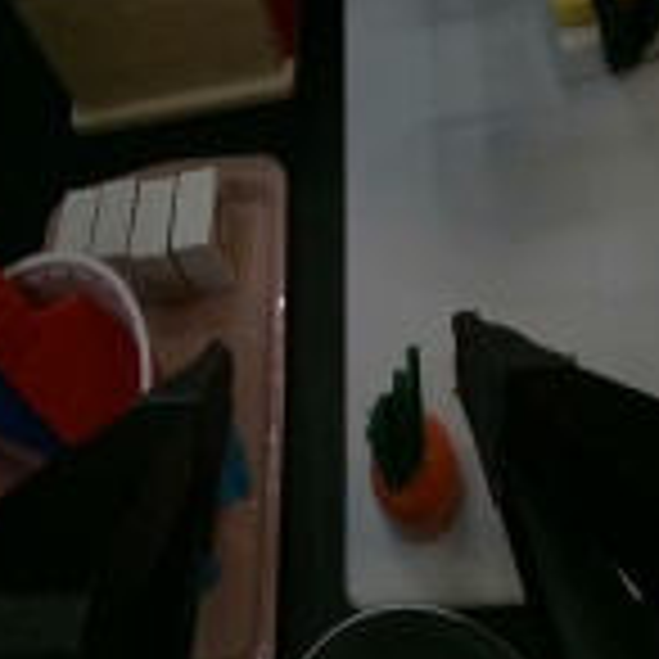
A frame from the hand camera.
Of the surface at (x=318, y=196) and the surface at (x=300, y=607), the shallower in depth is the surface at (x=300, y=607).
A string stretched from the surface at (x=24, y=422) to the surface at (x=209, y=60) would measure 0.172 m.
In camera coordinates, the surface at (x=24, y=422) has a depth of 0.250 m.
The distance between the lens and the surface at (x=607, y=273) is 0.297 m.
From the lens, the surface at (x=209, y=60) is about 0.356 m away.
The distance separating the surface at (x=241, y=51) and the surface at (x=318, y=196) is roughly 0.069 m.
